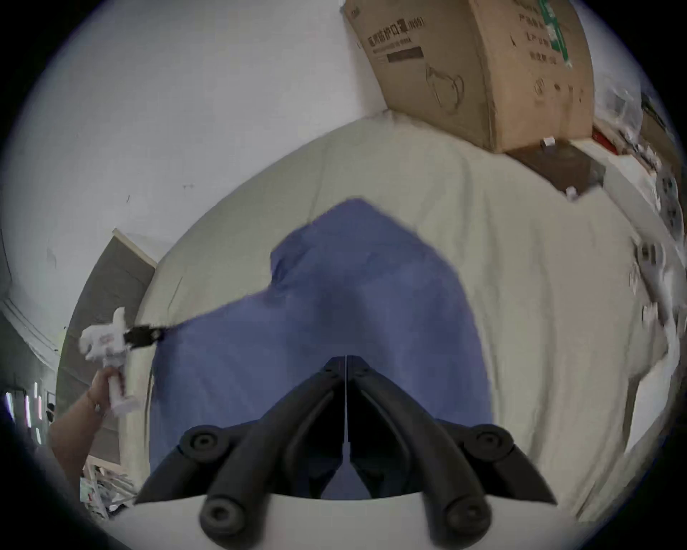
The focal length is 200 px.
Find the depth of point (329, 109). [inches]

Looks like 24.7in.

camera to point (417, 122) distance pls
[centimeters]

Around 45.5cm.

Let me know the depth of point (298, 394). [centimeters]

Maybe 7.4cm.

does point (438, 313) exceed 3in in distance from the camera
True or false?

true

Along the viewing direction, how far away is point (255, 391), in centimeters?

Around 21.0cm.

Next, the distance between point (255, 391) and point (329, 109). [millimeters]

903mm

